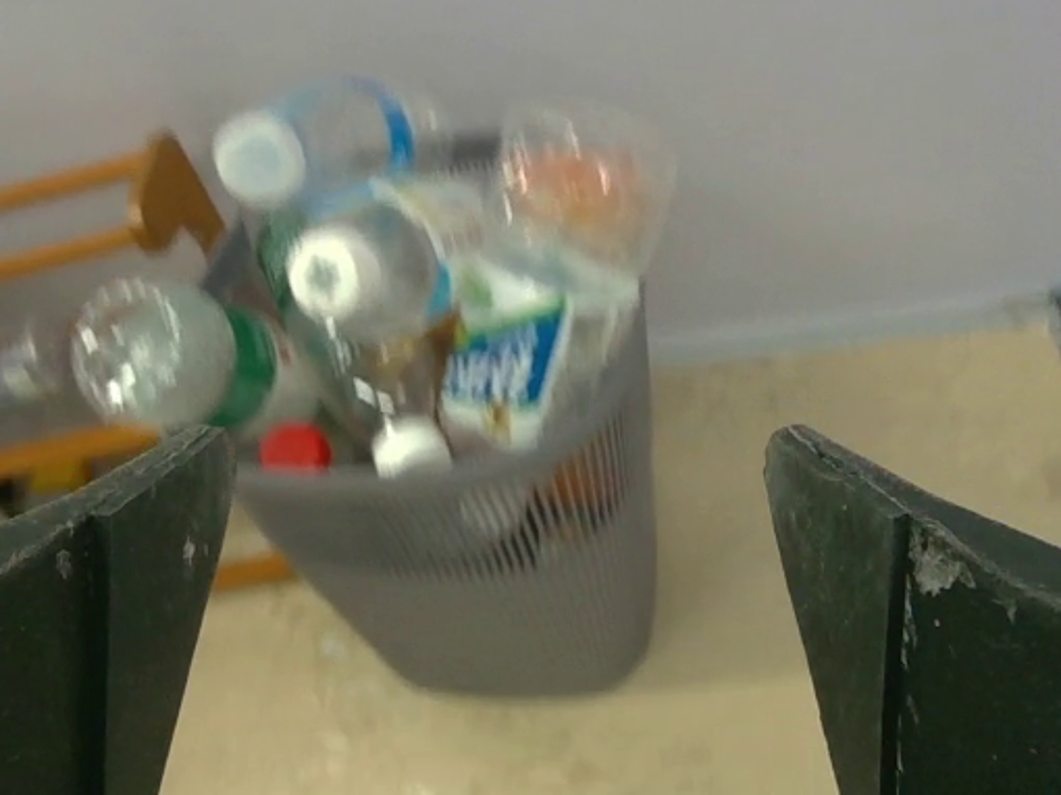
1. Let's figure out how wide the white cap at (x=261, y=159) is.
About 1.3 in.
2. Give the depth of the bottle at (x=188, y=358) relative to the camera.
About 14.4 in.
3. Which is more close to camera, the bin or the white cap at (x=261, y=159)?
The white cap.
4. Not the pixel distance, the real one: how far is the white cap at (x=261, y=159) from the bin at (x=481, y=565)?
About 8.7 in.
